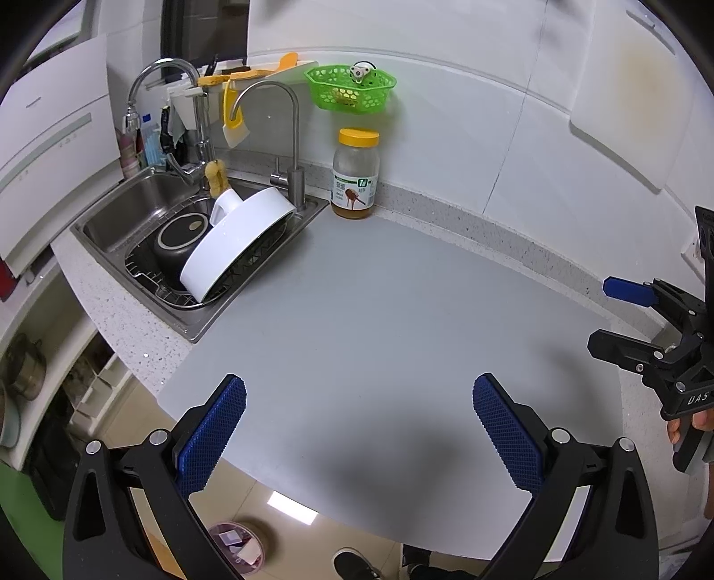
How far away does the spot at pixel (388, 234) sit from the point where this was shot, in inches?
Approximately 20.3 in.

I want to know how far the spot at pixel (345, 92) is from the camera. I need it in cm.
The depth is 33.9 cm.

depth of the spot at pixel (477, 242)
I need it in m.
Roughly 0.533 m.

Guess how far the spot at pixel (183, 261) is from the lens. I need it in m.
Around 0.425 m.

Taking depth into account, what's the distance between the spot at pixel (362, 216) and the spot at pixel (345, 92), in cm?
roughly 25.1 cm

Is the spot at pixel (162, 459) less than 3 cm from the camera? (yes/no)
no

